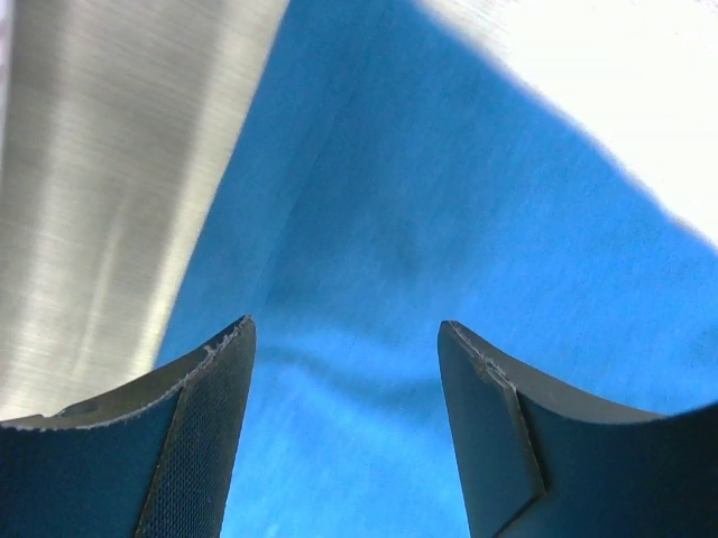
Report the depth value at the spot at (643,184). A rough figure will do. 17 cm
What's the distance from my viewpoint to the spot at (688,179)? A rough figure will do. 17 cm
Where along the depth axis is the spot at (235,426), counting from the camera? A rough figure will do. 12 cm
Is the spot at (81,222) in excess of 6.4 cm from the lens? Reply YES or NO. YES
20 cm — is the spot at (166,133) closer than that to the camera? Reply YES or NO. YES
